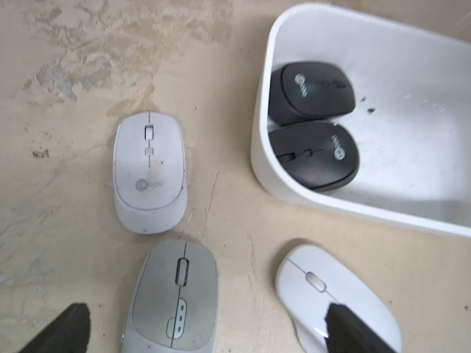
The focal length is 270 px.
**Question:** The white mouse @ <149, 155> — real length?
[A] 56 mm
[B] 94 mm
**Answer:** B

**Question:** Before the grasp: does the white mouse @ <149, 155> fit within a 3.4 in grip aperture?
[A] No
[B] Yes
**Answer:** B

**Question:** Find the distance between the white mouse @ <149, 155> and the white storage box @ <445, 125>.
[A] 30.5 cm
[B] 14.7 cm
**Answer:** A

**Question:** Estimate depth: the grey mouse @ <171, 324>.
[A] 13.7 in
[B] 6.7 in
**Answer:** B

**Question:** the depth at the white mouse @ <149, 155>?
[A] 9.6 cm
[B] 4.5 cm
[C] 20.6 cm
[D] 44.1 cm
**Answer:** C

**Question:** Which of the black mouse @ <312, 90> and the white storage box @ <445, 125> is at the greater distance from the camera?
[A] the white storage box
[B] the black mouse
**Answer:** A

